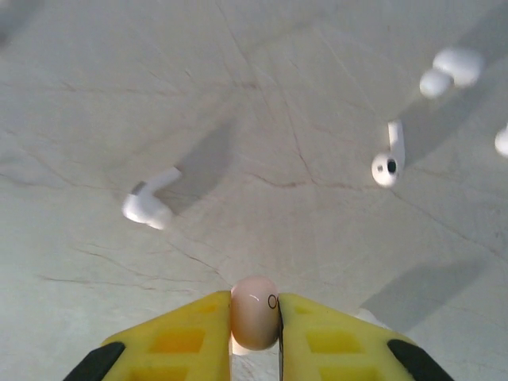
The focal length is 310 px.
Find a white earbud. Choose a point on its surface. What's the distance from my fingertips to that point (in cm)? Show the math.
Where the fingertips would meet: at (255, 309), depth: about 9.3 cm
White earbud: at (141, 208), depth: about 14.4 cm
Ahead = object depth - fingertip depth = 14.4 - 9.3 = 5.1 cm
Right of the fingertips: about -5.2 cm
Down from the fingertips: about -2.7 cm
Straight-line distance = sqrt(ahead^2 + right^2 + down^2) = sqrt(5.1^2 + (-5.2)^2 + (-2.7)^2) = 7.8 cm
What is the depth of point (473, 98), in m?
0.152
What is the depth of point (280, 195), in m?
0.154
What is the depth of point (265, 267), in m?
0.152
